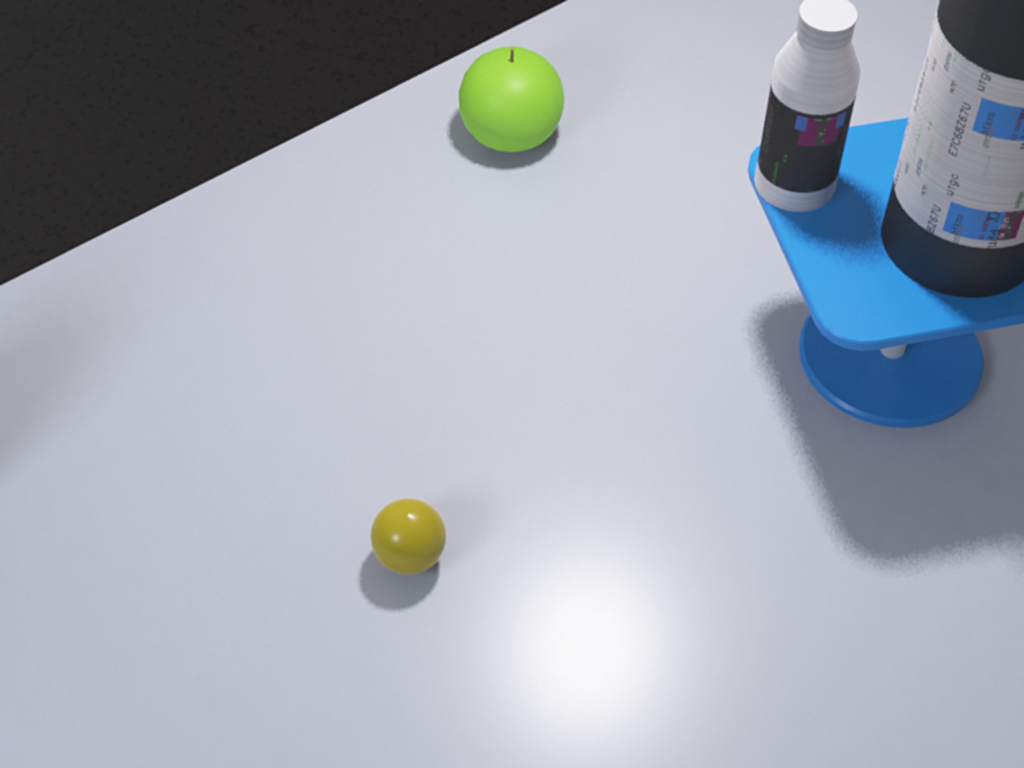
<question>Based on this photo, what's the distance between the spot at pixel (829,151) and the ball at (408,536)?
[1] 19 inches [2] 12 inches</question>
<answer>[2]</answer>
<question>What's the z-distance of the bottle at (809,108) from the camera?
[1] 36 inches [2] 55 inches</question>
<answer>[1]</answer>
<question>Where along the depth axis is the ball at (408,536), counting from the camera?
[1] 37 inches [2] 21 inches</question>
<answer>[1]</answer>
